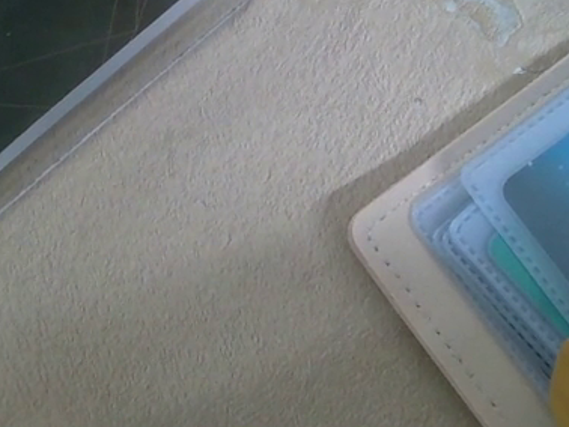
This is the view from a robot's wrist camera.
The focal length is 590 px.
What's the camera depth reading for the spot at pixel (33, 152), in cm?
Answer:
11.5 cm
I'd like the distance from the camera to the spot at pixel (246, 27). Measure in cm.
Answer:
11.6 cm
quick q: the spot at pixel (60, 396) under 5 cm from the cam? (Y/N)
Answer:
N
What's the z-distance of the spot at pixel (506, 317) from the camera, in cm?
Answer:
10.6 cm
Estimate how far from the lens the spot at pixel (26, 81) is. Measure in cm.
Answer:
10.1 cm
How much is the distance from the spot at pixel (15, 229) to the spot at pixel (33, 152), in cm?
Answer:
1.6 cm
